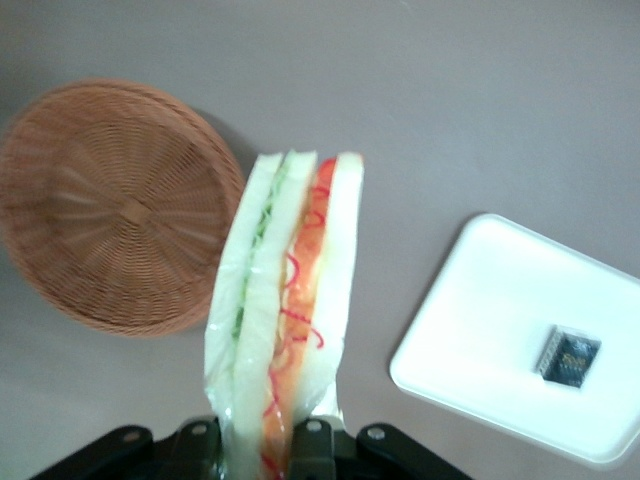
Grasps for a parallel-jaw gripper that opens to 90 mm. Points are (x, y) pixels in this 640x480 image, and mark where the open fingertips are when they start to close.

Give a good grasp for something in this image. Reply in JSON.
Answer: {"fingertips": [[541, 349], [599, 364]]}

